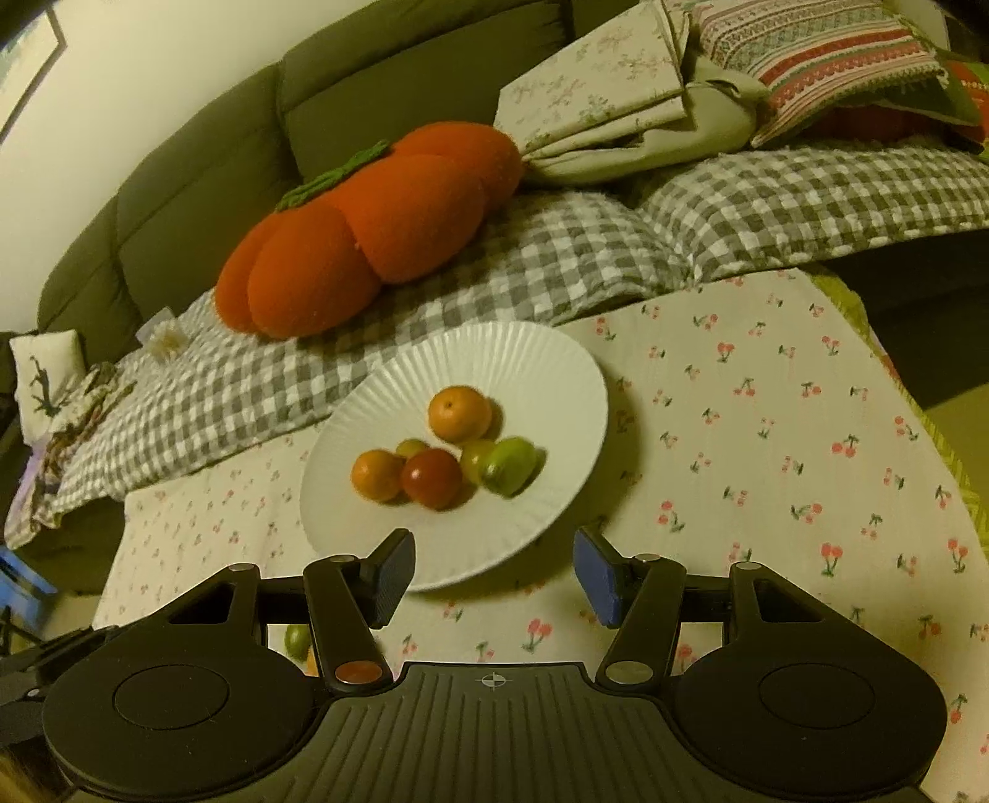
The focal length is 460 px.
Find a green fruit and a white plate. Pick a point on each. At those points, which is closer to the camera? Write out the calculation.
Green fruit: pixel (510, 464), depth ≈ 24.9 cm
White plate: pixel (547, 386), depth ≈ 29.7 cm
Compare the depths: 24.9 < 29.7
Answer: green fruit
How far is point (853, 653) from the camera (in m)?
0.050
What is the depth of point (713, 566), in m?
0.202
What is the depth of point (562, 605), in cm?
22.1
